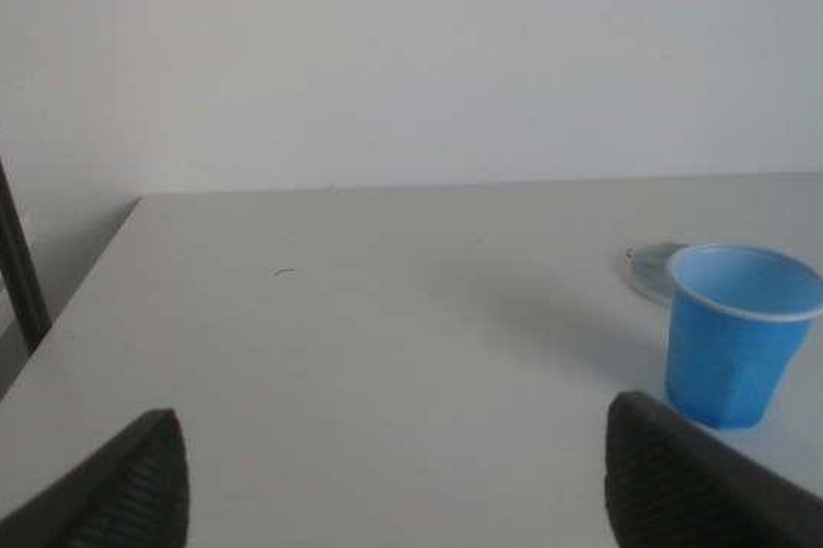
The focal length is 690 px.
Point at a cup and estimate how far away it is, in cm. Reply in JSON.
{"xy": [738, 335], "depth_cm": 31.5}
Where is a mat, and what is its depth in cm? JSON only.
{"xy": [650, 271], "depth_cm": 48.9}
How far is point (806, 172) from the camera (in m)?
0.658
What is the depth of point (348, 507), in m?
0.311
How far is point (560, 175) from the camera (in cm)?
65.2
